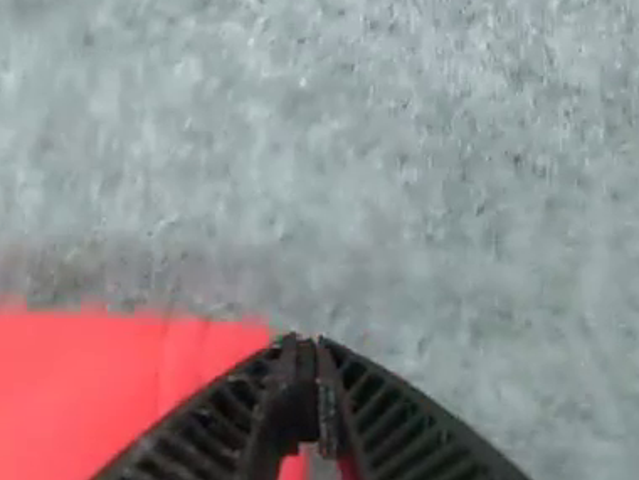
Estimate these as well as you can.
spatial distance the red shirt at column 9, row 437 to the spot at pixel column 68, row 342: 2 centimetres
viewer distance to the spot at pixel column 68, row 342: 14 centimetres
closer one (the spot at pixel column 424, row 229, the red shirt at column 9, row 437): the red shirt at column 9, row 437
